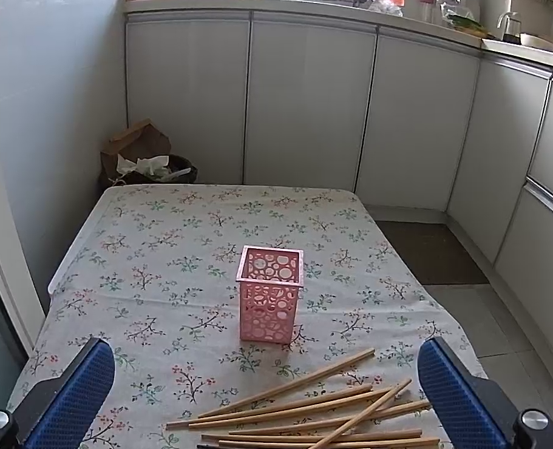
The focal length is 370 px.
1. In terms of distance to the camera, which is greater: the surface at [297, 91] or the surface at [527, 143]?
(A) the surface at [297, 91]
(B) the surface at [527, 143]
(A) the surface at [297, 91]
2. Is it the case that the surface at [478, 77] is closer to the camera than the surface at [130, 253]?
(A) No
(B) Yes
(A) No
3. Of the surface at [48, 416] and the surface at [291, 414], which is a longer way from the camera?
(A) the surface at [48, 416]
(B) the surface at [291, 414]
(B) the surface at [291, 414]
